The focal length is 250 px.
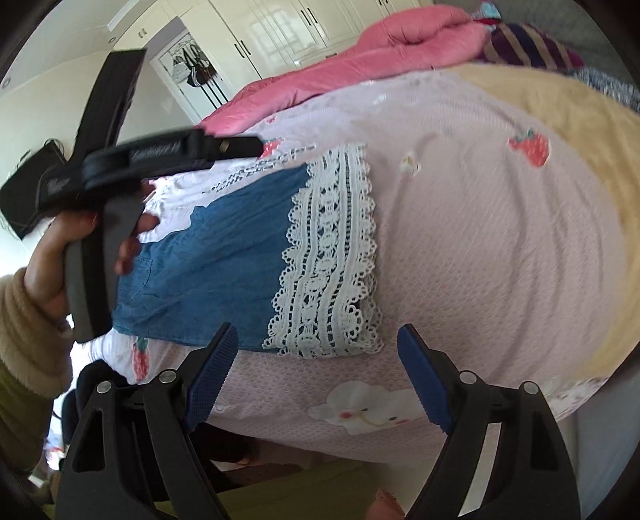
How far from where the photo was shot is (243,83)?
7.034ft

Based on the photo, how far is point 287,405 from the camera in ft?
0.527

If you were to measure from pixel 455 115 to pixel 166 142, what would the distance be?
316 millimetres

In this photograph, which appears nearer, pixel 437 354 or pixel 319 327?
pixel 437 354

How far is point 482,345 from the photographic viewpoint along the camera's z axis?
110 millimetres

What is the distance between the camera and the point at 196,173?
652 millimetres

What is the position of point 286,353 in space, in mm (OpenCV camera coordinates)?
(-21, 59, 153)

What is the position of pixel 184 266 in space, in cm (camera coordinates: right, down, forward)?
(-16.0, 0.3, 26.3)

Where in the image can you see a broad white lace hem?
[331, 256]

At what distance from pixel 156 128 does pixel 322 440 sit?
11.192 ft

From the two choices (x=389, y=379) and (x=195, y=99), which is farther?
(x=195, y=99)

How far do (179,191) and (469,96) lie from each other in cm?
75.3

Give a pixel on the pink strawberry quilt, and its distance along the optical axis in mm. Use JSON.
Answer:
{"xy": [499, 248], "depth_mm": 123}

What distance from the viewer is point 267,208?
23.4cm

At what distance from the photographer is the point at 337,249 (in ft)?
0.536

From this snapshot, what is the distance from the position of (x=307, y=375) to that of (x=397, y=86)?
1.798ft

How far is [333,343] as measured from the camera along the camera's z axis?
0.444 ft

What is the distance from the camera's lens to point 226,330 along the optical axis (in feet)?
0.325

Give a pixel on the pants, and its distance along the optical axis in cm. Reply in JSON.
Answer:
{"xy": [208, 256], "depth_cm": 24.1}
